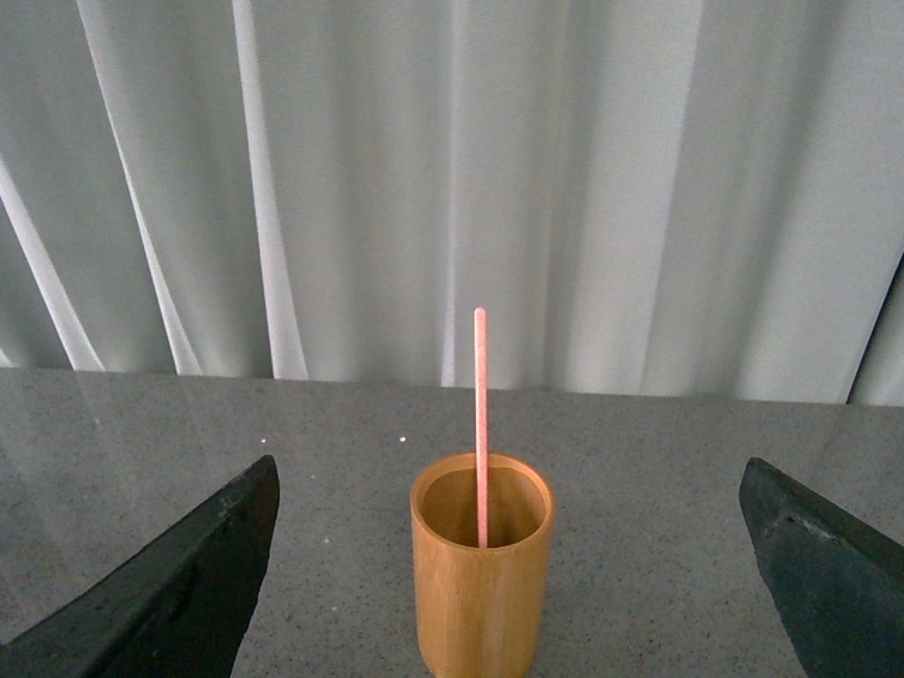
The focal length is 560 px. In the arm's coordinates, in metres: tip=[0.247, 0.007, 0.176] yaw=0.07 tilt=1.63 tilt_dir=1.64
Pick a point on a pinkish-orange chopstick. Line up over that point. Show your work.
Pinkish-orange chopstick: at (482, 408)
Going straight down, the gripper lands: below the picture
Gap right in the picture ≈ 0.007 m
Gap up in the picture ≈ 0.210 m
Picture right, in the arm's axes = (cos(yaw), sin(yaw)) = (cos(0.07), sin(0.07)) = (0.998, 0.070)
Picture up, in the arm's axes = (-sin(yaw), cos(yaw)) = (-0.070, 0.998)
Move = gap right × picture right + gap up × picture up = 0.007 × (0.998, 0.070) + 0.210 × (-0.070, 0.998) = (-0.008, 0.210) m
Target = tip + move = (0.247, 0.007) + (-0.008, 0.210) = (0.239, 0.217) m
Length of the move = √((-0.008)² + 0.210²) = 0.210 m
Lined up before moving (within 0.02 m)? 0.210 ≥ 0.02, so no
